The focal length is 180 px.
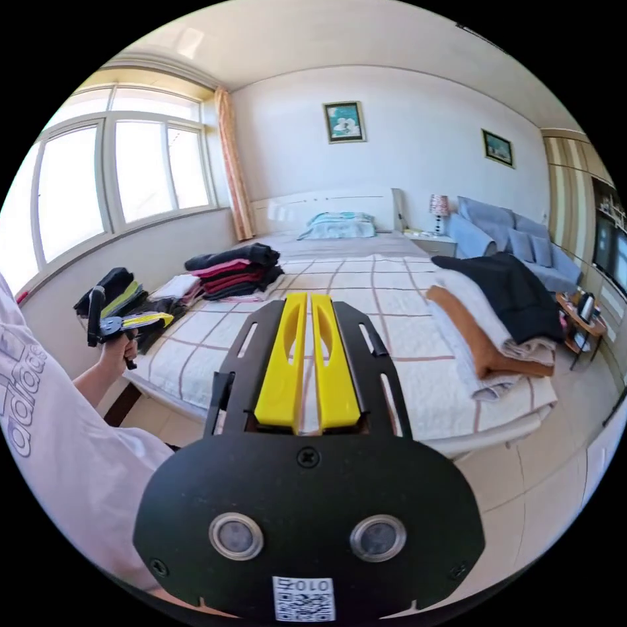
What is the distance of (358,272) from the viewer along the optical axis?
93.2cm

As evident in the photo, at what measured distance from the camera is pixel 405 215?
2.04 m

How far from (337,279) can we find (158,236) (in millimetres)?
1666

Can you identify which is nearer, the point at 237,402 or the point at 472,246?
the point at 237,402

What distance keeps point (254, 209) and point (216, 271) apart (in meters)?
2.21

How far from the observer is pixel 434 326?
49.5cm

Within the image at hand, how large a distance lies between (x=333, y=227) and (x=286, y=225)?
850 millimetres

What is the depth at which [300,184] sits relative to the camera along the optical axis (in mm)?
2131

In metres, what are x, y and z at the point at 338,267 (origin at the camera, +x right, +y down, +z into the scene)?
(0.142, -0.259, 1.029)

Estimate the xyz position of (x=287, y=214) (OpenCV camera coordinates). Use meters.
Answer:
(-0.359, -1.381, 2.370)

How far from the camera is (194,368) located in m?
0.47

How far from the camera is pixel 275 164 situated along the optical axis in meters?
2.02

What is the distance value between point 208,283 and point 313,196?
2051mm

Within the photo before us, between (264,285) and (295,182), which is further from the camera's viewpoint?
(295,182)

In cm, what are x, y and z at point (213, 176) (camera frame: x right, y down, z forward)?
(-139.6, -192.0, 196.0)

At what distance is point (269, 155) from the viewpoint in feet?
6.42

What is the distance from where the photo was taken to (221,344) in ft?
1.76

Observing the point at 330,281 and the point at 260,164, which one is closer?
the point at 330,281

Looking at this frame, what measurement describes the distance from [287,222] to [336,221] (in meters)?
0.81

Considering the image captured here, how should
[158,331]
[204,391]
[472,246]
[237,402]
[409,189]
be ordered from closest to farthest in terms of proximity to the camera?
[237,402] → [204,391] → [158,331] → [472,246] → [409,189]

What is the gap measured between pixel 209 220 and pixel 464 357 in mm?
2505

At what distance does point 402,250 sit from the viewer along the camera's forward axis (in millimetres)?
1249

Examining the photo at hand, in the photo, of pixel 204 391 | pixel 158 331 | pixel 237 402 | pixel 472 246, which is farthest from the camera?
pixel 472 246
